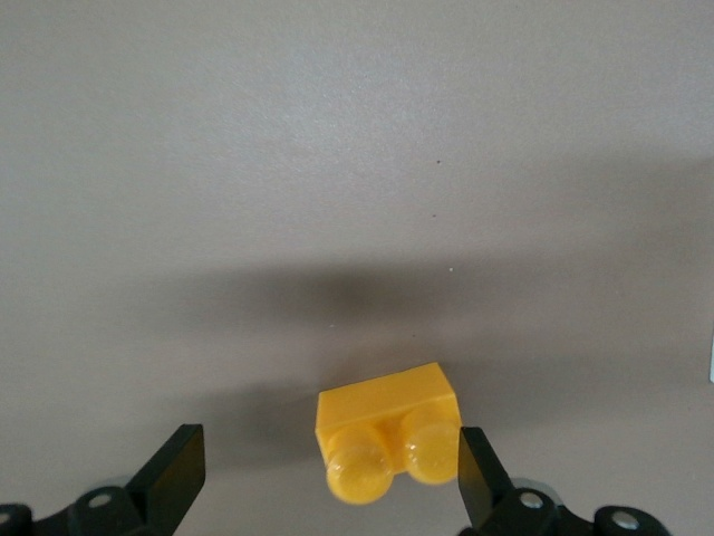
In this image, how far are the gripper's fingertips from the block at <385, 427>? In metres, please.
0.030 metres
